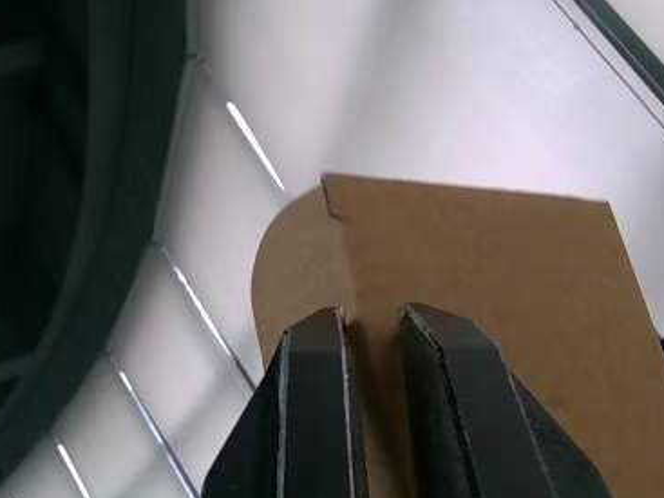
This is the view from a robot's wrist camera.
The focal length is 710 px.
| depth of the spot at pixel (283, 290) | 0.13 meters |
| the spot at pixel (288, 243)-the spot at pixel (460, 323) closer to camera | The spot at pixel (460, 323) |
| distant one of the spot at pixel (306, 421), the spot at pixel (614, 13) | The spot at pixel (614, 13) |
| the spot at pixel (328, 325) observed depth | 0.09 meters |
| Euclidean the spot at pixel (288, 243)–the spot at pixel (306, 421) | 0.06 meters |
